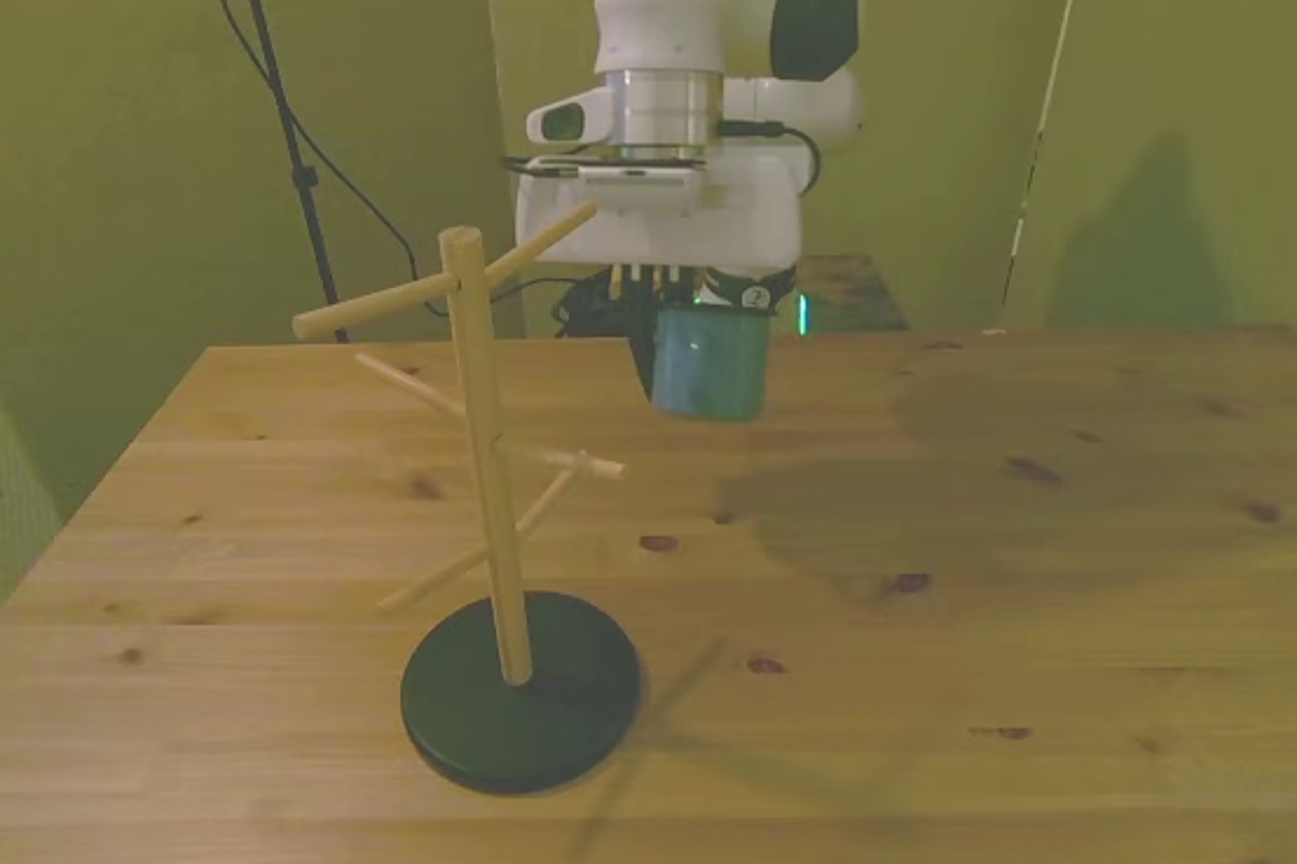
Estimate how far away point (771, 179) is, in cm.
60.2
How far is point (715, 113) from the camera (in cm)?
61.1
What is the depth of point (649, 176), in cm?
62.5
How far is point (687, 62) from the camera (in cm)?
58.3
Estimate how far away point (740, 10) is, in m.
0.635
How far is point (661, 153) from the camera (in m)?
0.607
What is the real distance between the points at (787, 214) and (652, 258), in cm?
9.9
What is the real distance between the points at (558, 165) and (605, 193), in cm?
3.8
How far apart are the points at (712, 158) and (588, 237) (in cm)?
10.2
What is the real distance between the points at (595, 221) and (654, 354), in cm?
10.3
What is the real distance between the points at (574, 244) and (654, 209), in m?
0.063
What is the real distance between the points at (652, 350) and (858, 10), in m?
0.275
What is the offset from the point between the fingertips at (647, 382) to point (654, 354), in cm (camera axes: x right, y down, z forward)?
0.4, -2.0, -1.8
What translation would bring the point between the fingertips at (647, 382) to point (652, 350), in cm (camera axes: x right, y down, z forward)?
0.3, -2.3, -1.9
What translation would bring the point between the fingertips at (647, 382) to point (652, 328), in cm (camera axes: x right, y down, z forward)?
0.3, -3.8, -2.2
